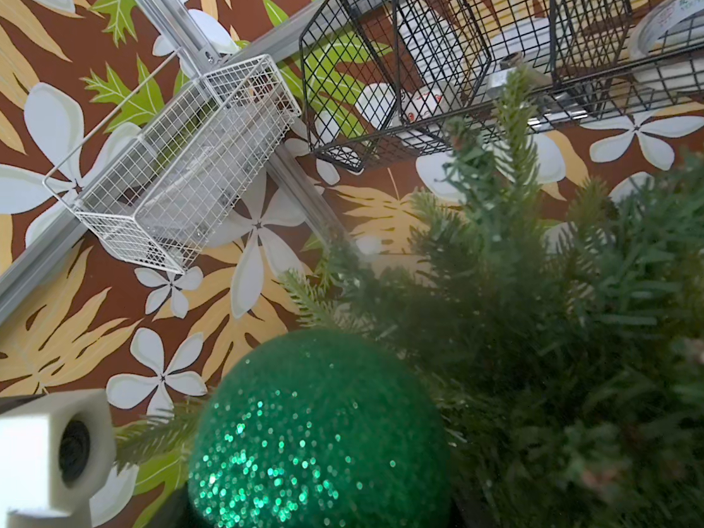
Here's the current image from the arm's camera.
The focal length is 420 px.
Between the spot at [617, 150] and the green ball at [323, 478], the one more in the foreground is the green ball at [323, 478].
The distance between the lens and the spot at [497, 52] is 42.9 cm.
From the viewpoint of this photo, the spot at [208, 180] is 45.9 cm away.
Given the spot at [262, 199] and the spot at [69, 57], the farther one from the lens is the spot at [262, 199].
Measured in 3D, the distance from the green ball at [323, 478] to the spot at [262, 199] is 67.7 cm.
The nearer to the camera, of the spot at [34, 515] and the spot at [239, 227], is the spot at [34, 515].
In the real scene, the spot at [69, 57] and the spot at [208, 180] are separated by 25.0 cm, point to point.
